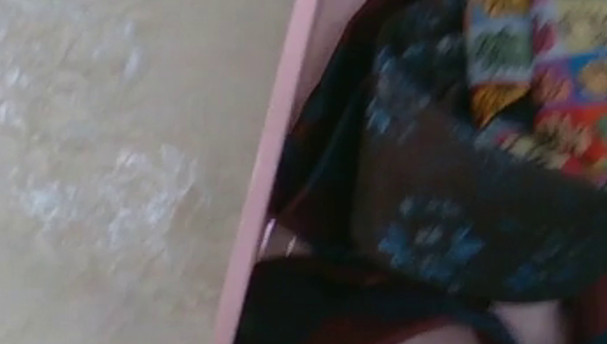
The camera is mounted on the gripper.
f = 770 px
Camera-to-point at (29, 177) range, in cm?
27
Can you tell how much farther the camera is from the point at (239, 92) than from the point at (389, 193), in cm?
5
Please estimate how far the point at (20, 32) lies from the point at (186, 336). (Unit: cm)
13
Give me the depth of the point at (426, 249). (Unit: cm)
24
